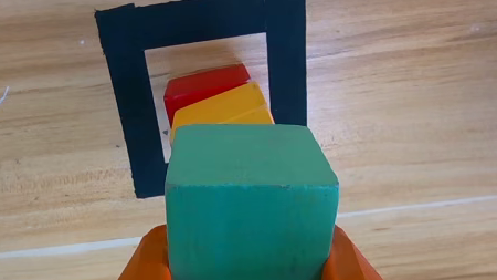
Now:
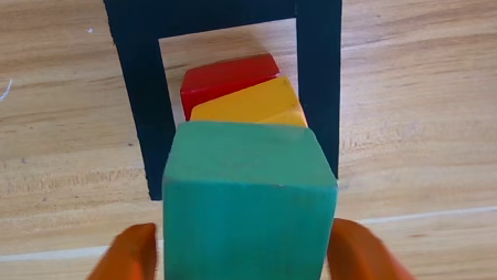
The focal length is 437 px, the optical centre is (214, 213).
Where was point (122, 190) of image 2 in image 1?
[109, 189]
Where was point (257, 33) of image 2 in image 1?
[232, 46]
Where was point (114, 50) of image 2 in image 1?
[103, 59]
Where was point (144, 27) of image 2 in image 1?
[131, 39]
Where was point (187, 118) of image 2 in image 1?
[170, 122]
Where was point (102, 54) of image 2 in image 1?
[92, 63]
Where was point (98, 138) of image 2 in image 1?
[88, 140]
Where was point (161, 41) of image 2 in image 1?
[147, 52]
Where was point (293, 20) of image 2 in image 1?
[263, 34]
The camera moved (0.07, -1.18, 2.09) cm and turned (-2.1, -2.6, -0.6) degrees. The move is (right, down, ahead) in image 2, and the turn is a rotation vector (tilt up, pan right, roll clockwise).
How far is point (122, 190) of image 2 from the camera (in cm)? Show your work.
Same point in image 1: (109, 189)
Lens distortion: small
Without the rotation = (109, 189) rotated by (2.1, 2.6, 0.6) degrees = (130, 172)
Disparity in y = 172 - 190 = -18 px
Pixels from centre = 172 - 213 = -41 px
Depth = (focal length * move down - pixels from centre * move ahead) / disparity = (437 * (-1.18) - (-41) * 2.09) / (-18) = (-515.66 - (-85.69)) / (-18) = -429.97 / (-18) = 23.9 cm
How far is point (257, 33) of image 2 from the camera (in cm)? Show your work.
Same point in image 1: (232, 46)
Lens distortion: small
Without the rotation = (232, 46) rotated by (2.1, 2.6, 0.6) degrees = (254, 27)
Disparity in y = 27 - 33 = -6 px, too small to triangulate
Depth: about 19.5 cm
